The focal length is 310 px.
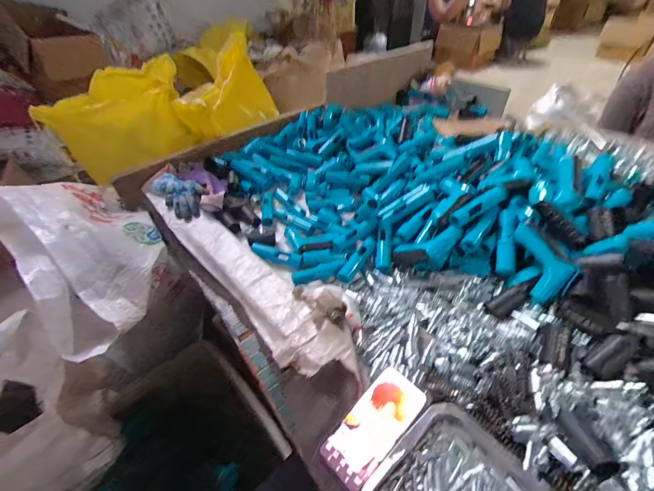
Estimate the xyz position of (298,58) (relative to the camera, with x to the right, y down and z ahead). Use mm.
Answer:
(-234, -1511, 2475)

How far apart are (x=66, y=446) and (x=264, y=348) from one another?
0.53 meters

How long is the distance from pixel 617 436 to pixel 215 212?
32.02 inches

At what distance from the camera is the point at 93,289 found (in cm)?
55.1

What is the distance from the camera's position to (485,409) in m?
0.43

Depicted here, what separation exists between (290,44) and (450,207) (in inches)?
94.86

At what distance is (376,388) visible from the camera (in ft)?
1.49

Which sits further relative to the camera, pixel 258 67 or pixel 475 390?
pixel 258 67

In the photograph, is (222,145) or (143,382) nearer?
(143,382)

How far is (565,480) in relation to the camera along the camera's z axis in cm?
36.8

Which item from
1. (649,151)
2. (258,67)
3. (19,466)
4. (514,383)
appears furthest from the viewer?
(258,67)

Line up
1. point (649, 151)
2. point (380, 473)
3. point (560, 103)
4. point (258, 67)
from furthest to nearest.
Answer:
point (258, 67), point (560, 103), point (649, 151), point (380, 473)

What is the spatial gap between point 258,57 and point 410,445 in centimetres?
271.7

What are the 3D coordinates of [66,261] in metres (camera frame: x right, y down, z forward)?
(-0.457, 0.029, 0.536)

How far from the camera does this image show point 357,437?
0.42 m

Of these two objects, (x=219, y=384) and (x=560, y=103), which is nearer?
(x=219, y=384)

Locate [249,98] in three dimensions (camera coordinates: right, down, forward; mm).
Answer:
(-285, -538, 1120)

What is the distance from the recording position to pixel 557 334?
1.418ft

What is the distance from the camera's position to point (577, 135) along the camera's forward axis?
960 mm

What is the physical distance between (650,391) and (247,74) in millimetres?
1283

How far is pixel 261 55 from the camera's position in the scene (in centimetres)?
240.8

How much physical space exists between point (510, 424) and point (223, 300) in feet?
1.70

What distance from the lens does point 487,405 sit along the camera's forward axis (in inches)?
17.13
